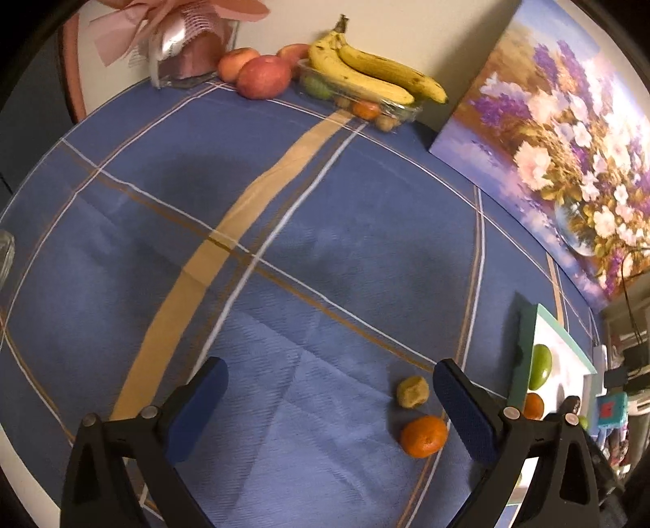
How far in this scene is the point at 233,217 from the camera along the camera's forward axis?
0.189m

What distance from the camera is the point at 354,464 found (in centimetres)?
14.3

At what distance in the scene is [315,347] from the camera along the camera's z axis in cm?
16.9

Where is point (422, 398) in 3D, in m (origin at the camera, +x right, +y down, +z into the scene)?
(0.067, 0.081, 0.156)

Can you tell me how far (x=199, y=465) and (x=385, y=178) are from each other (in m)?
0.314

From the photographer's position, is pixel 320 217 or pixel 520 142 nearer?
pixel 320 217

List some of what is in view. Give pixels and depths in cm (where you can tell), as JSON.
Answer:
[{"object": "tangerine", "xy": [423, 436], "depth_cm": 13.6}, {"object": "pink-wrapped gift", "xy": [191, 45]}, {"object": "small yellowish fruit", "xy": [412, 391], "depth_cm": 15.7}, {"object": "flower painting", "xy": [569, 154]}]

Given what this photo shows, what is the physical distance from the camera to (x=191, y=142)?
0.210 m

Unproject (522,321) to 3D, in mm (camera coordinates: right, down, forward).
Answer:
(235, 44, 232)

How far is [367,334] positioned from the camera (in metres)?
0.183

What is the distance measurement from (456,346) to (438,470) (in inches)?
4.55

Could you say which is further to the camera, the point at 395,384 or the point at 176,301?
the point at 395,384

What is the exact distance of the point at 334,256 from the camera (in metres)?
0.200

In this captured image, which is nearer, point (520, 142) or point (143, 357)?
point (143, 357)

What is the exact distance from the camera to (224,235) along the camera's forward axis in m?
0.181

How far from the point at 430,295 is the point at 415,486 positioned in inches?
6.72

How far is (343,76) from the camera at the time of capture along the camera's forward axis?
245mm

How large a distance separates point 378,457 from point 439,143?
0.390 meters
